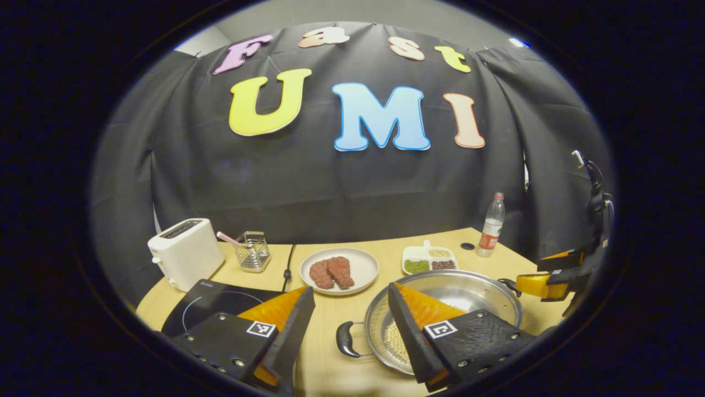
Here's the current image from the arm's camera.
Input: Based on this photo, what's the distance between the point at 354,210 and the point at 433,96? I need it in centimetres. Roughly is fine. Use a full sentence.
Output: The point at 354,210 and the point at 433,96 sit about 69 cm from each other.
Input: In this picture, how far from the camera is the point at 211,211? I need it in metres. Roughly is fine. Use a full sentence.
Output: Relative to the camera, the point at 211,211 sits at a depth of 0.59 m.
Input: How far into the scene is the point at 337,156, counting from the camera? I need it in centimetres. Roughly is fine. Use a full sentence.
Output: From the viewpoint of this photo, the point at 337,156 is 63 cm away.
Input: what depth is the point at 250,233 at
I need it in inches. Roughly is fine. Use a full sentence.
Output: Along the camera's viewing axis, the point at 250,233 is 20 in out.
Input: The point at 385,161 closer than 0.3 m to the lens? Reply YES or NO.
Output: NO.
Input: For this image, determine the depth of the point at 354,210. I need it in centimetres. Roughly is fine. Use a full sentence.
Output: In camera coordinates, the point at 354,210 has a depth of 69 cm.
